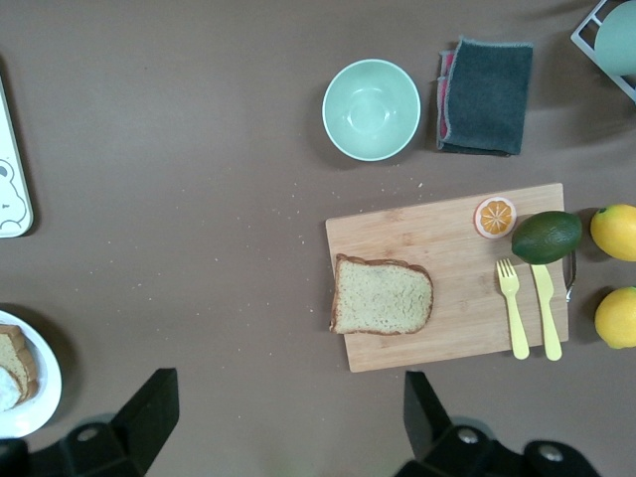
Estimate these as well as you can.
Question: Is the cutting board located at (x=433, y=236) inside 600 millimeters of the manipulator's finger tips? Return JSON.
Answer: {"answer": true}

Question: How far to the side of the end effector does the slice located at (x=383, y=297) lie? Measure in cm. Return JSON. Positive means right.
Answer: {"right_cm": 10.3}

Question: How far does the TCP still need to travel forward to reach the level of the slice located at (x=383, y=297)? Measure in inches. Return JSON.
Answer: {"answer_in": 14.8}

